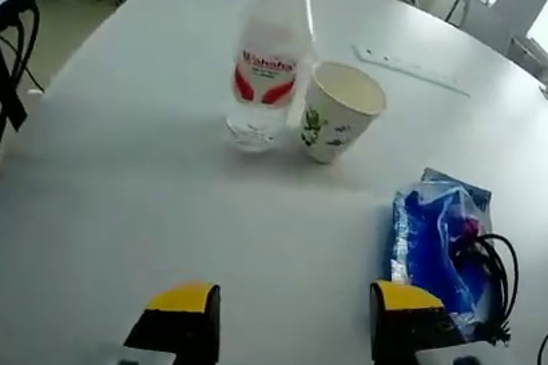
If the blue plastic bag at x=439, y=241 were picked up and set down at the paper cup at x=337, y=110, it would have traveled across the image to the left.
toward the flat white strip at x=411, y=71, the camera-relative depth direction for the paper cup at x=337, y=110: farther
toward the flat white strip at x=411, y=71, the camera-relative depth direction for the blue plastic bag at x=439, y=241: farther
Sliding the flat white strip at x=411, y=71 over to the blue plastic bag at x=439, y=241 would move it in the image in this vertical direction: down.
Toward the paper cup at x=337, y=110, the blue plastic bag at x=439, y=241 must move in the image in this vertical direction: up.
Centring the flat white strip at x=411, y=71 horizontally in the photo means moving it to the left.
